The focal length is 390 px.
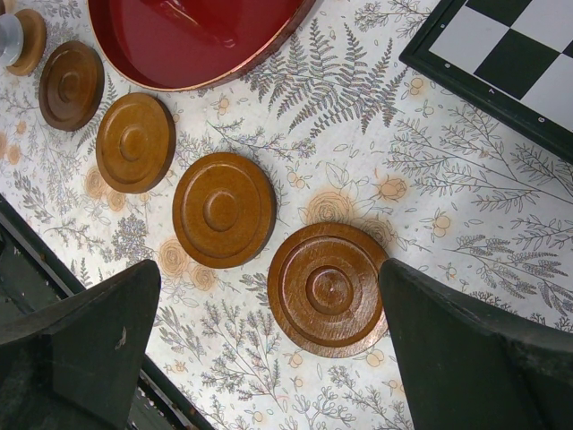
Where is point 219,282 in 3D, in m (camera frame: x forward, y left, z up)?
(0.372, 0.065, -0.065)

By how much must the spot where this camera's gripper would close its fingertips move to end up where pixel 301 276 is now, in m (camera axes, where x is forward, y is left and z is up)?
(0.179, -0.019, -0.032)

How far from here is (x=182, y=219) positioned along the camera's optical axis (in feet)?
1.246

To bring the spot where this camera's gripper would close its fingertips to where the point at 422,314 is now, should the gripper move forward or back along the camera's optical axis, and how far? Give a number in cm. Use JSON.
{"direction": "back", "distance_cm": 4.0}

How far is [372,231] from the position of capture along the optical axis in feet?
1.030

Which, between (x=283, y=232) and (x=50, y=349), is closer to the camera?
(x=50, y=349)

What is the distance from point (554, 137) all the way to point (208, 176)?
272mm

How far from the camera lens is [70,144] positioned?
0.472 metres

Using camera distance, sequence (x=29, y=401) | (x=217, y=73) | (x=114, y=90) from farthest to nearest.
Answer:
(x=114, y=90) → (x=217, y=73) → (x=29, y=401)

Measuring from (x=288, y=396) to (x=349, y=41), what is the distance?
12.19 inches

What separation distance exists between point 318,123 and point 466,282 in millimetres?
173

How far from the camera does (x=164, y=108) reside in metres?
0.401

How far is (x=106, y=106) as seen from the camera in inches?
17.64

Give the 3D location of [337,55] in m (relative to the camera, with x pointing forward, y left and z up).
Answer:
(0.332, -0.043, 0.136)

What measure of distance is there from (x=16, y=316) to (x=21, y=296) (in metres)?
0.027

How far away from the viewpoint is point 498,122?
11.03 inches

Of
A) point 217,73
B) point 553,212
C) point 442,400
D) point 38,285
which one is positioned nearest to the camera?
point 442,400

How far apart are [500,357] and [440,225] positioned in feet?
0.768

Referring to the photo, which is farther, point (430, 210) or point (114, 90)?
point (114, 90)

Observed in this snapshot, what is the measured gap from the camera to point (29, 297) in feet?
1.610

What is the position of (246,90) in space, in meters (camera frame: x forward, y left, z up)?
(0.368, 0.038, 0.118)

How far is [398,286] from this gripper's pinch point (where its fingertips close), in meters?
0.048

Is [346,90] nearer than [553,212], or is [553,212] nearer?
[553,212]

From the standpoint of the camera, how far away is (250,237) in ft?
1.143

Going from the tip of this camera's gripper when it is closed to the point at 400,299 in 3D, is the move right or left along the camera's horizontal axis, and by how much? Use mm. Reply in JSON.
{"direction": "right", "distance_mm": 44}

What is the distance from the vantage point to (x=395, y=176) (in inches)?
12.14

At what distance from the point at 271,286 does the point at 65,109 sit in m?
0.348
